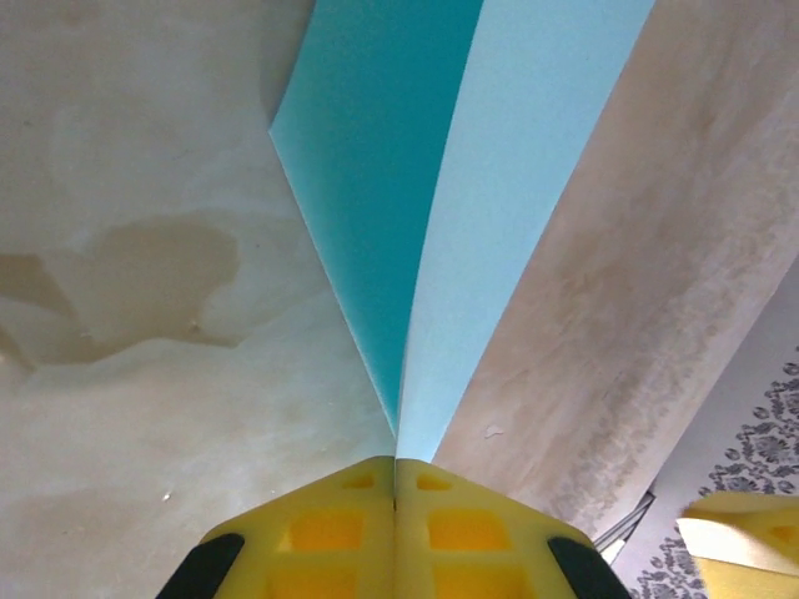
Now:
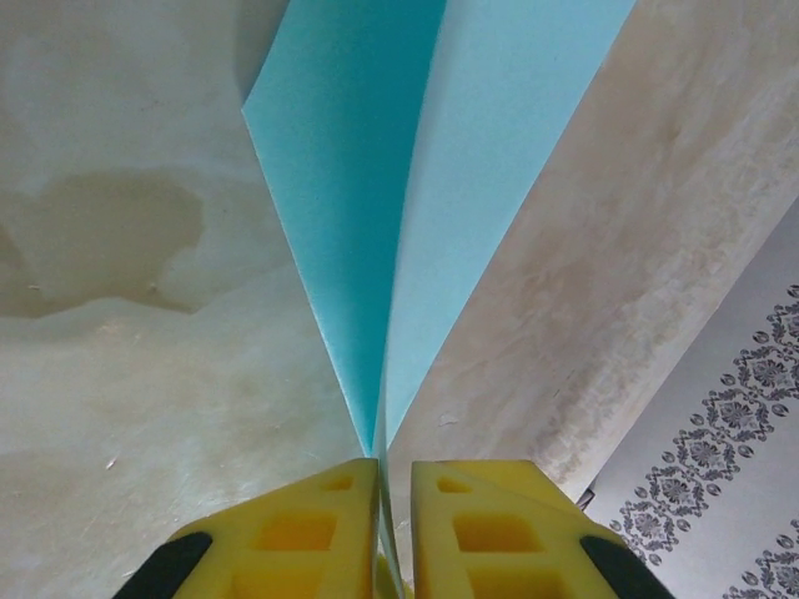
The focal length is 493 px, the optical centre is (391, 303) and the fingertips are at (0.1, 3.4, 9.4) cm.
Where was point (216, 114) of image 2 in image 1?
[245, 154]
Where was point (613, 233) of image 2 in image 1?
[652, 228]
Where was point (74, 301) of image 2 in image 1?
[123, 344]
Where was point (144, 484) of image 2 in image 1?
[199, 514]
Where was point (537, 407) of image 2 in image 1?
[587, 410]
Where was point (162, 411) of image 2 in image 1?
[211, 442]
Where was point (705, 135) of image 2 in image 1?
[744, 117]
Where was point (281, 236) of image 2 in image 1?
[316, 263]
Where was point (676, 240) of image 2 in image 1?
[720, 228]
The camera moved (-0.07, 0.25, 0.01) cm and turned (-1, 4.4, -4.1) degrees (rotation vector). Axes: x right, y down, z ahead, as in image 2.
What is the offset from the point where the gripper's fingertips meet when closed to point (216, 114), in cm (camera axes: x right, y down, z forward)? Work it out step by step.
Same point in image 1: (245, 154)
Lens distortion: small
Without the rotation = (245, 154) rotated by (1, -4.4, 4.1) degrees = (214, 129)
Parallax in y = 129 - 114 = 15 px
Pixels from centre = 129 - 303 = -174 px
Depth = (focal length × move down - pixels from centre × move ahead) / parallax = (493 × 0.25 - (-174) × 0.01) / 15 = (123.25 - (-1.74)) / 15 = 124.99 / 15 = 8.3 cm
Right of the camera = (x - centre x) × depth / focal length = (216 - 391) × 8.3 / 493 = -2.9 cm
Down from the camera = (y - centre y) × depth / focal length = (114 - 303) × 8.3 / 493 = -3.2 cm
From the fingertips = (right, down, depth) - fingertips = (-2.9, -3.2, 8.3) - (0.1, 3.4, 9.4) = (-3.0, -6.6, -1.1) cm
Between the fingers? no
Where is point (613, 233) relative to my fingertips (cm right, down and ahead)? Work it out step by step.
Same point in image 1: (652, 228)
Lens distortion: small
Without the rotation = (652, 228) rotated by (1, -4.4, 4.1) degrees = (611, 239)
Parallax in y = 239 - 233 = 6 px, too small to triangulate
Depth ≈ 22.1 cm
Right of the camera = (x - centre x) × depth / focal length = (613 - 391) × 22.1 / 493 = 10.0 cm
Down from the camera = (y - centre y) × depth / focal length = (233 - 303) × 22.1 / 493 = -3.1 cm
From the fingertips = (right, down, depth) - fingertips = (10.0, -3.1, 22.1) - (0.1, 3.4, 9.4) = (9.9, -6.5, 12.7) cm
Between the fingers? no
